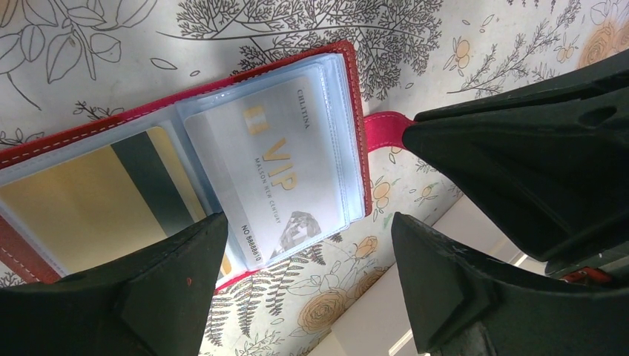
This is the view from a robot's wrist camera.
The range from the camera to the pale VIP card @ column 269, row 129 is 13.9 centimetres.
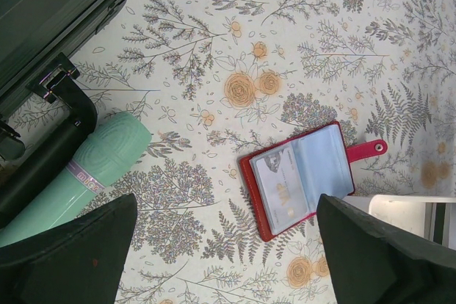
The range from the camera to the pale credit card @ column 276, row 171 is 36.9 centimetres.
